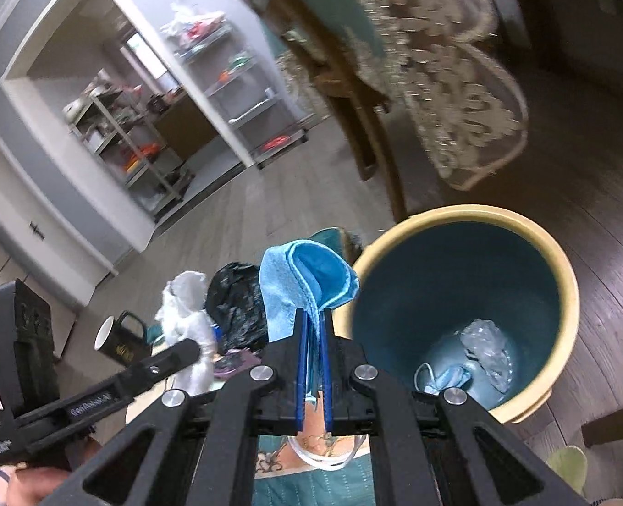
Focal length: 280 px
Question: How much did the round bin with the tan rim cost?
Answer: Can't tell from the photo

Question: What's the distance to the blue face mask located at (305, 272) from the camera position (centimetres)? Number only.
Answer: 12.8

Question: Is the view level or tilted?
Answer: Tilted

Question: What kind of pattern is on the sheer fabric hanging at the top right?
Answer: Ornate, pale floral-like scrollwork

